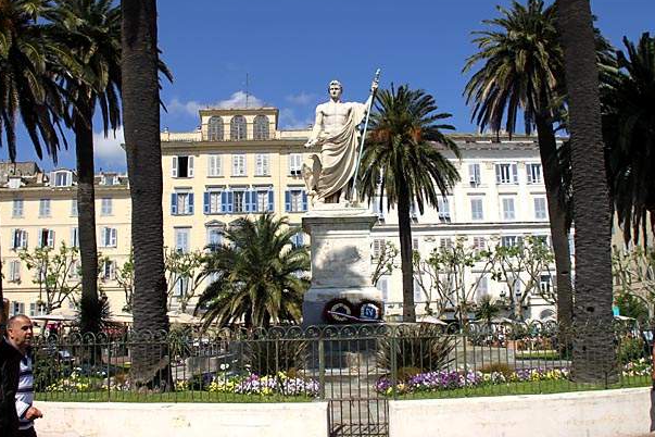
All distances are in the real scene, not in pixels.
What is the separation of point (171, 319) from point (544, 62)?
25.6 metres

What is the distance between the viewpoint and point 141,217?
12.0m

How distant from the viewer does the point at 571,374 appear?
10.4 metres

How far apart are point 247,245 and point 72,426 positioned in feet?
51.9

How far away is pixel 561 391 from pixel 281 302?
15699 millimetres

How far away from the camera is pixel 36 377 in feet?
36.0

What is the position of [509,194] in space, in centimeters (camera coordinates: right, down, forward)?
(1566, -209, 5991)

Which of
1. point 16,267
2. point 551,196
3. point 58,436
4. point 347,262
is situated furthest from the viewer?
point 16,267

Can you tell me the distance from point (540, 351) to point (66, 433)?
22.5 ft

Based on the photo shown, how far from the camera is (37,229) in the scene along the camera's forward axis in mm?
57773

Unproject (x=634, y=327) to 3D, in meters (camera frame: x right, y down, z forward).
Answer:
(4.62, 1.64, 10.47)

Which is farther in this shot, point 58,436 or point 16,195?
point 16,195

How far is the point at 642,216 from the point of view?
62.6ft

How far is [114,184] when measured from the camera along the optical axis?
5954 cm

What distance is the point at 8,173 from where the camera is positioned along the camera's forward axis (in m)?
62.9

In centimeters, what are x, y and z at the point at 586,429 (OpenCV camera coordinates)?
(338, 276, 909)

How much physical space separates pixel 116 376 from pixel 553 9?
1960 cm

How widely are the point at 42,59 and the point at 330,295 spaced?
932cm

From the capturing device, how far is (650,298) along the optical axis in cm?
4445

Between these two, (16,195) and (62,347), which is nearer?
(62,347)

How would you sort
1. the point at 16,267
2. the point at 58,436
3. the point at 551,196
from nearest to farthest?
the point at 58,436
the point at 551,196
the point at 16,267

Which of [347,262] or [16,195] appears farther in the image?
[16,195]

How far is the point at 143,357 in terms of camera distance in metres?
10.6
